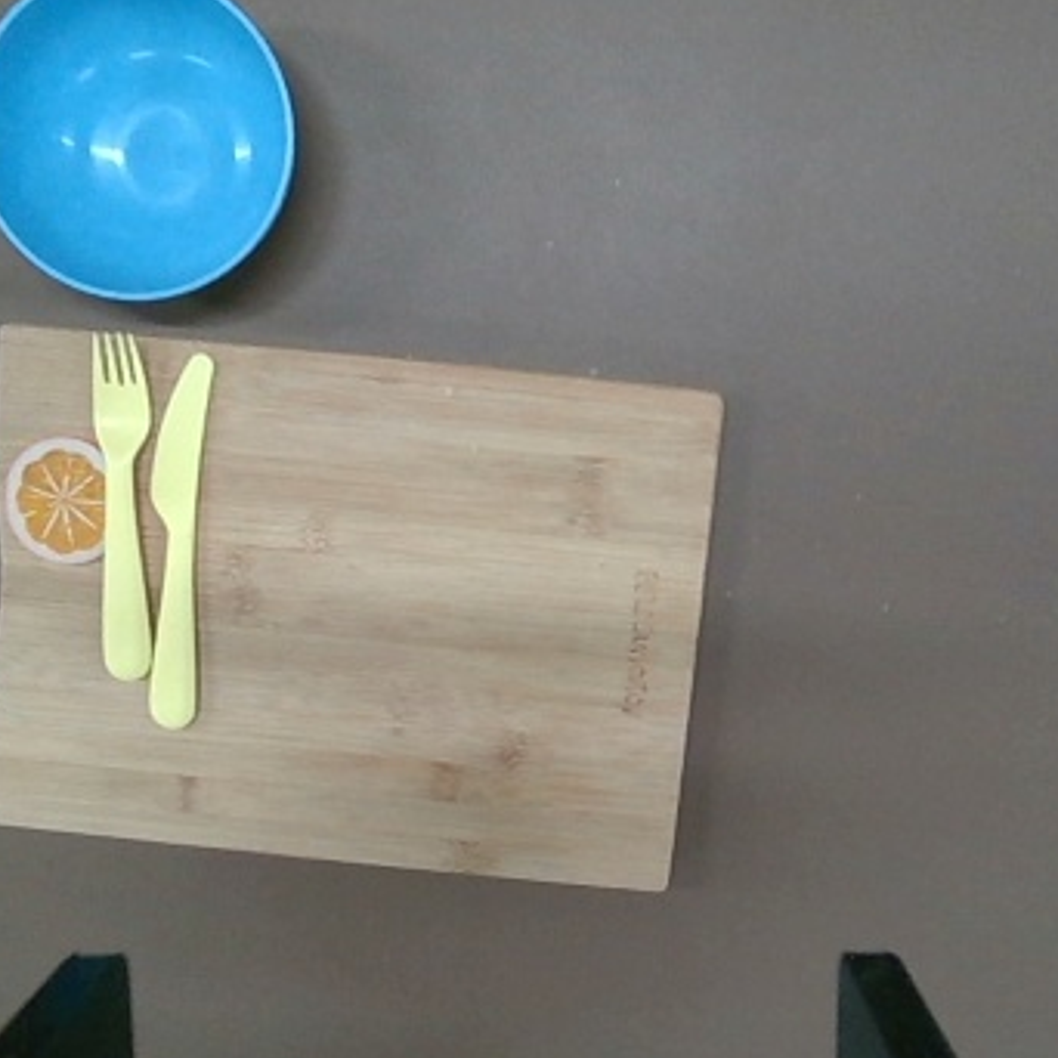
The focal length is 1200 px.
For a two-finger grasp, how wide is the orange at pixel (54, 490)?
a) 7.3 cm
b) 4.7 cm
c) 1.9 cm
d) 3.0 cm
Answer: b
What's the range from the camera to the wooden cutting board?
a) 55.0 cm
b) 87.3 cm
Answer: a
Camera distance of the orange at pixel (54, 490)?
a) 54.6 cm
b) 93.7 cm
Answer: a
